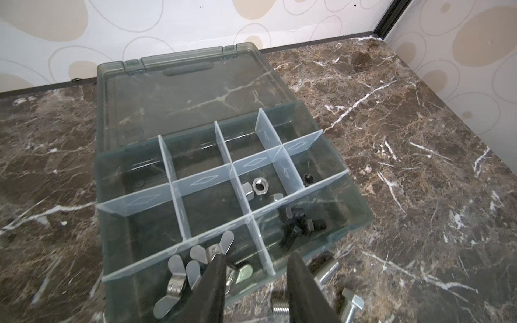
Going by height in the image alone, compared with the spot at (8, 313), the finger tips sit higher.
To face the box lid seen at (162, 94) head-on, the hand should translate 17 centimeters left and 4 centimeters up.
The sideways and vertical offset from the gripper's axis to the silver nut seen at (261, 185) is 1 centimeter right and 7 centimeters down.
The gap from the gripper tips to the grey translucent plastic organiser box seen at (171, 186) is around 14 centimeters.
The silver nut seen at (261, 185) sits 18 centimeters from the gripper's fingertips.
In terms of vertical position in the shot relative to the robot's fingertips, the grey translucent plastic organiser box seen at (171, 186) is further up.
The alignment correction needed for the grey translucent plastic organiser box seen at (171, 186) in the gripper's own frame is 9 centimeters left and 3 centimeters down.
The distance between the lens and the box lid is 32 centimeters.
